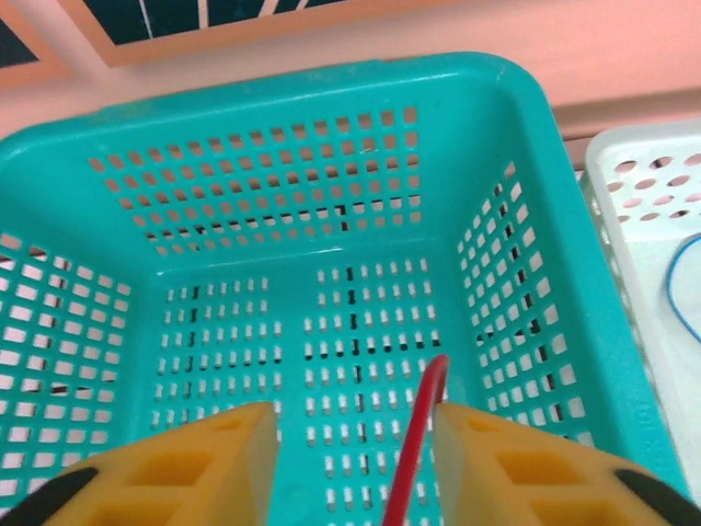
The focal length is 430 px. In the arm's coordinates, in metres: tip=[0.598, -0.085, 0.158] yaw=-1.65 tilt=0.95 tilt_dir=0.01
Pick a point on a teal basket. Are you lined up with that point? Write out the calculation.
Teal basket: pixel (330, 82)
Where the gripper would land if lowered straight down: (386, 461)
Error right in the image ≈ -0.014 m
Error up in the image ≈ 0.146 m
Image right, in the arm's axes = (cos(yaw), sin(yaw)) = (cos(-1.65), sin(-1.65)) = (-0.079, -0.997)
Image up, in the arm's axes = (-sin(yaw), cos(yaw)) = (0.997, -0.079)
Move = error right * image right + error up * image up = -0.014 * (-0.079, -0.997) + 0.146 * (0.997, -0.079) = (0.147, 0.002) m
New position = tip + move = (0.598, -0.085) + (0.147, 0.002) = (0.745, -0.083) m
Length of the move = sqrt(0.147^2 + 0.002^2) = 0.147 m
Lined up (within 0.02 m)? 0.147 >= 0.02, so no
